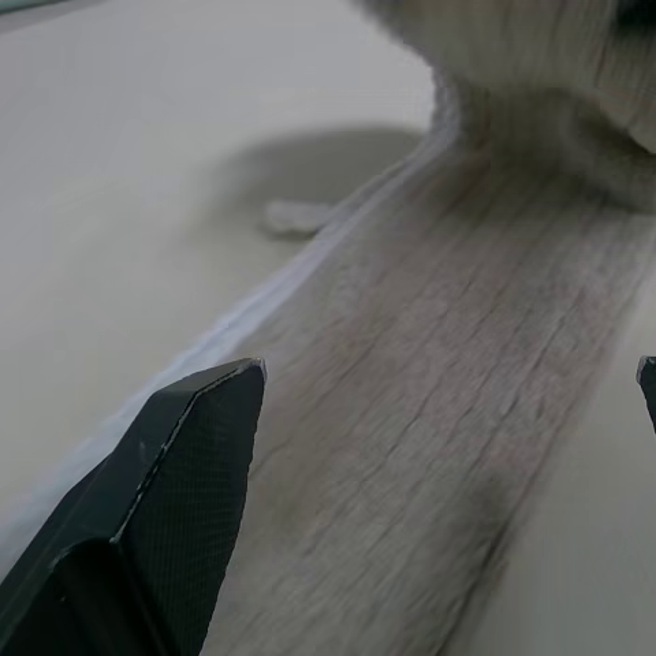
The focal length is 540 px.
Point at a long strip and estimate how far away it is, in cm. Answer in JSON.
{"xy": [444, 412], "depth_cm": 14.4}
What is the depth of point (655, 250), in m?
0.20
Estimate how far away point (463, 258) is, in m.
0.19
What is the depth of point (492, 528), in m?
0.12
